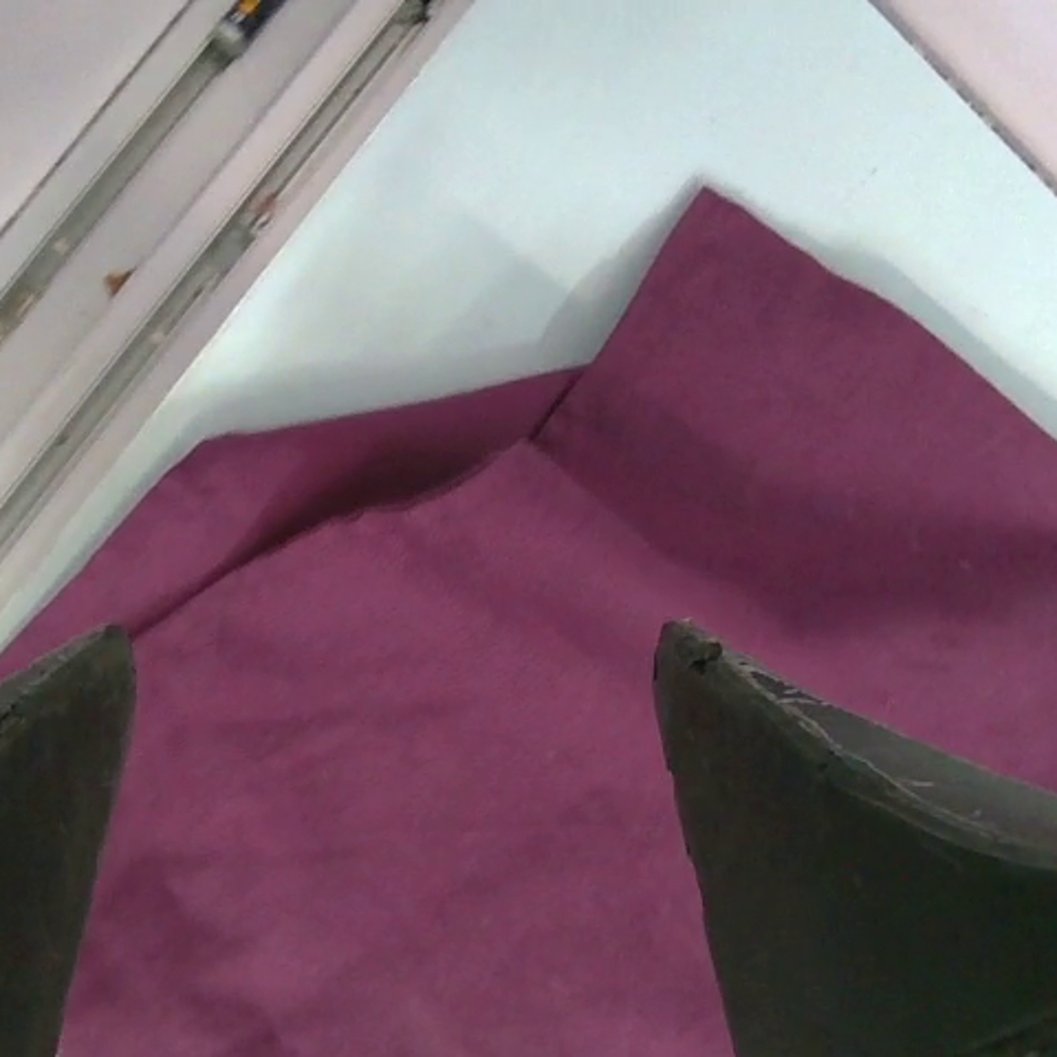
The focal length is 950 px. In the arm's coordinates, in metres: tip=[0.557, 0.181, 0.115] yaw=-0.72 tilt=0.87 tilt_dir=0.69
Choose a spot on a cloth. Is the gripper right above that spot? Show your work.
Cloth: at (395, 582)
Going straight down, the gripper lands at: (334, 599)
Gap right in the picture ≈ 0.015 m
Gap up in the picture ≈ 0.004 m
Picture right, in the arm's axes = (cos(yaw), sin(yaw)) = (cos(-0.72), sin(-0.72)) = (0.752, -0.659)
Picture up, in the arm's axes = (-sin(yaw), cos(yaw)) = (0.659, 0.752)
Move = gap right · picture right + gap up · picture up = 0.015 · (0.752, -0.659) + 0.004 · (0.659, 0.752) = (0.014, -0.007) m
New position = tip + move = (0.557, 0.181) + (0.014, -0.007) = (0.571, 0.174) m
Length of the move = √(0.014² + (-0.007)²) = 0.016 m
Lined up (within 0.02 m)? 0.016 < 0.02, so yes
